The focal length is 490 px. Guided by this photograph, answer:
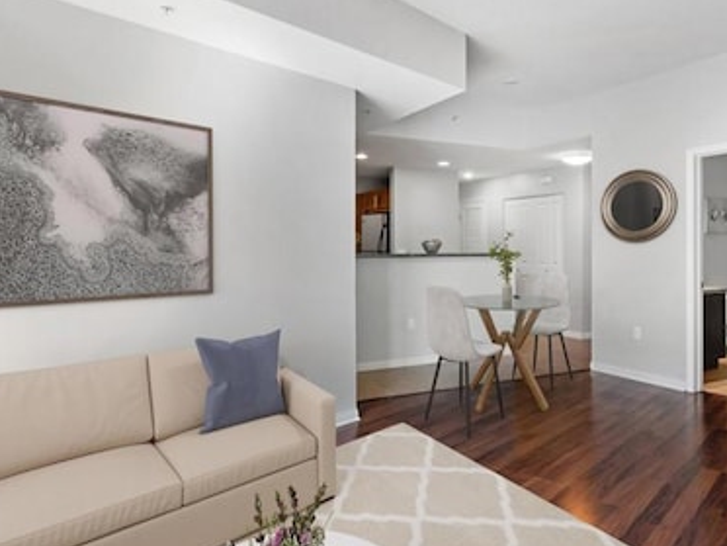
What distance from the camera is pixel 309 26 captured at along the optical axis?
257 centimetres

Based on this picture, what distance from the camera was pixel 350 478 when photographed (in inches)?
104

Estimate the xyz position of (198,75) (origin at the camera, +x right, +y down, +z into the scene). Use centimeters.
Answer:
(-90, -112, 287)

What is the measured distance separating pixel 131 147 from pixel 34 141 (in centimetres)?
39

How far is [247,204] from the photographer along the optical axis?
3.10 metres

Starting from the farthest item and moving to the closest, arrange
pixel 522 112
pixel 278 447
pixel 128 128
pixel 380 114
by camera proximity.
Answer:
pixel 522 112 > pixel 380 114 > pixel 128 128 > pixel 278 447

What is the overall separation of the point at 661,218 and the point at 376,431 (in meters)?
2.92

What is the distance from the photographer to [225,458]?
2161 mm

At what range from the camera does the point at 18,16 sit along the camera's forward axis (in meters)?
2.38

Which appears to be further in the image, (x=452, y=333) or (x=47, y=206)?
(x=452, y=333)

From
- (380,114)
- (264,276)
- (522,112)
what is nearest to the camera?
(264,276)

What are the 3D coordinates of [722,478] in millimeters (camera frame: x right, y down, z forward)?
(1883, 1073, 2368)

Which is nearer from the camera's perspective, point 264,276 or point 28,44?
point 28,44

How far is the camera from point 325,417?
237 centimetres

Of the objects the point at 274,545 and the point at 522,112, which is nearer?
the point at 274,545

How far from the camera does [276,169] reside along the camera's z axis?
3.19 meters

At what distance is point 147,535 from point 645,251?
405 centimetres

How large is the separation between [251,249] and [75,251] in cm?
89

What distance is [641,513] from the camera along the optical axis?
6.99 feet

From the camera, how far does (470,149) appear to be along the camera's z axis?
18.1 ft

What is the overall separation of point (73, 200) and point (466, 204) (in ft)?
21.3

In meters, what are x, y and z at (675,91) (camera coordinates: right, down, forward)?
(2.65, -1.54, 3.75)

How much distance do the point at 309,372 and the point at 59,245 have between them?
5.26ft
